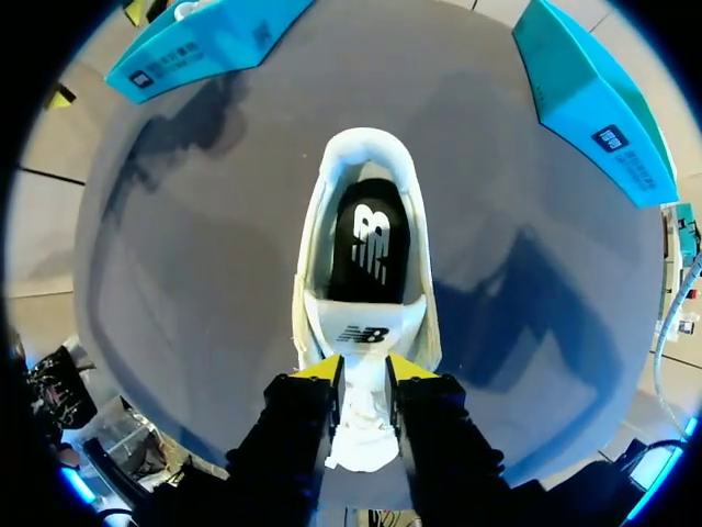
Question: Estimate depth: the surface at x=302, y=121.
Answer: 209mm

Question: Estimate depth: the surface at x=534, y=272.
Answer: 214mm

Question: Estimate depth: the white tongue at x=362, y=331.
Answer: 118mm

